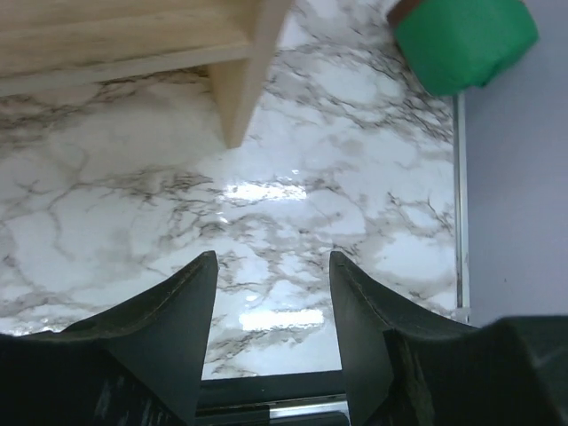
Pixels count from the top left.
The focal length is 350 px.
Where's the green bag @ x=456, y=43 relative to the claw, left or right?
right
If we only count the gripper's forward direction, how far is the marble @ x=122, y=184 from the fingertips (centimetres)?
17.0 centimetres
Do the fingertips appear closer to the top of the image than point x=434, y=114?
no
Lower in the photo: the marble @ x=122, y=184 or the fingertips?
the fingertips
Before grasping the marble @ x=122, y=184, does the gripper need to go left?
yes
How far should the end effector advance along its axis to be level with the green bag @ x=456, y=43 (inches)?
10.4 inches
